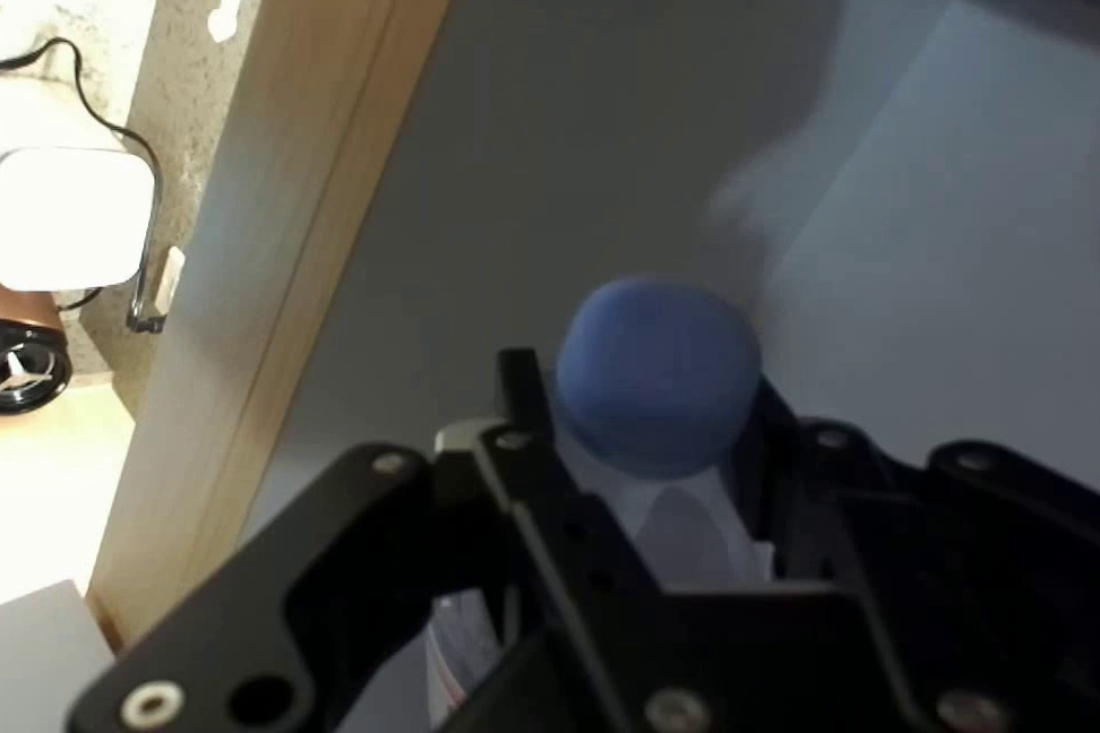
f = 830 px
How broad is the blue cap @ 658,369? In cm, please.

3.6 cm

